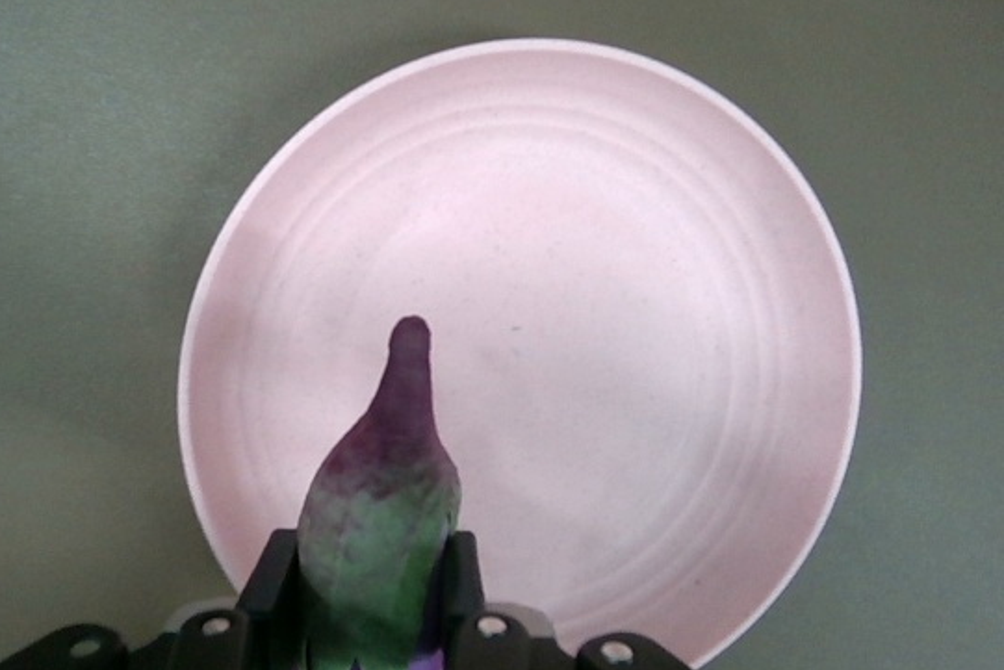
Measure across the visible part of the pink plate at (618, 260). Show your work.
Real span ≈ 19.3 cm
Edge pixels: (202, 273), (858, 398)
Apparent span = √((858 − 202)² + (398 − 273)²) = 668 px
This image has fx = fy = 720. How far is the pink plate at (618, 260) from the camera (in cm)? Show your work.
Depth = focal length × real span / apparent span = 720 × 19.3 / 668 = 20.8 cm
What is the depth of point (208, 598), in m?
0.226
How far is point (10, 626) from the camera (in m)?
0.219
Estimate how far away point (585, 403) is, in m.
0.228
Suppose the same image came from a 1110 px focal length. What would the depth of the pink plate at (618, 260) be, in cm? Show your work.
Depth = focal length × real span / apparent span = 1110 × 19.3 / 668 = 32.1 cm
